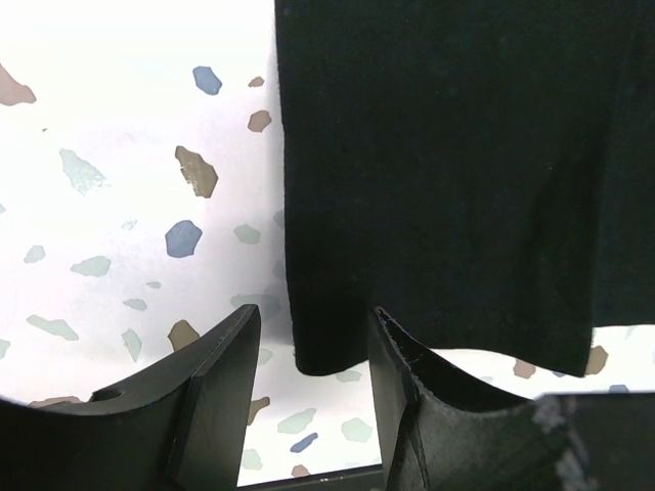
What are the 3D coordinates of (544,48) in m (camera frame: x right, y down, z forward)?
(0.074, -0.071, 0.139)

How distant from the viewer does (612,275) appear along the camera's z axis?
0.181m

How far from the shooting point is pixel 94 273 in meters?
0.148

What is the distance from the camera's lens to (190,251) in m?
0.150

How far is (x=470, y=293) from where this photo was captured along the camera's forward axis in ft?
0.566

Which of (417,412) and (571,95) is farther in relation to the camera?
(571,95)

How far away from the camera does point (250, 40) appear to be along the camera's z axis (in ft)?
0.417

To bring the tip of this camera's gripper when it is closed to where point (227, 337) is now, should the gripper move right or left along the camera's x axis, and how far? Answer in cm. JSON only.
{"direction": "left", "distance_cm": 2.1}

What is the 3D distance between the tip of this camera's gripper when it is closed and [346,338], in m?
0.029

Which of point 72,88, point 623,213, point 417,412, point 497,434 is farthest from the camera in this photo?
point 623,213

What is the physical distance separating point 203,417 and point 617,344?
0.698 ft

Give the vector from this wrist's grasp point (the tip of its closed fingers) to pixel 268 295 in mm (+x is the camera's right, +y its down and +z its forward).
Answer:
(-18, -6, 14)

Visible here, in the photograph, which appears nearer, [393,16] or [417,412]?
[417,412]

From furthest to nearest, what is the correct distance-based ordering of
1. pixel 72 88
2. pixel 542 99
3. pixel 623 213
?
1. pixel 623 213
2. pixel 542 99
3. pixel 72 88

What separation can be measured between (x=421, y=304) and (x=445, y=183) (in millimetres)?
52

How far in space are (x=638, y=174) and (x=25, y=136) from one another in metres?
0.229

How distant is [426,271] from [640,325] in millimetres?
126

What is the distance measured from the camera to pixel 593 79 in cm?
14.5

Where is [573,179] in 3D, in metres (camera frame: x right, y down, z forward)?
(0.096, -0.028, 0.159)

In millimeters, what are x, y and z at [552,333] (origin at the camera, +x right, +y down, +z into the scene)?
(98, 38, 178)

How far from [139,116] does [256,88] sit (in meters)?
0.039

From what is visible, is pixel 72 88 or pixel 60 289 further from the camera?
pixel 60 289

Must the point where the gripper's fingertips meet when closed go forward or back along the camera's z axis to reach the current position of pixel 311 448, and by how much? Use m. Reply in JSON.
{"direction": "forward", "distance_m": 0.049}

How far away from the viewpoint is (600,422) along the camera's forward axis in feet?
0.106

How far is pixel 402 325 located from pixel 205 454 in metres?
0.107

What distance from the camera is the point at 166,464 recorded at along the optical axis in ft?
0.208

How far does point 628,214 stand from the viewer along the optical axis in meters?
0.170
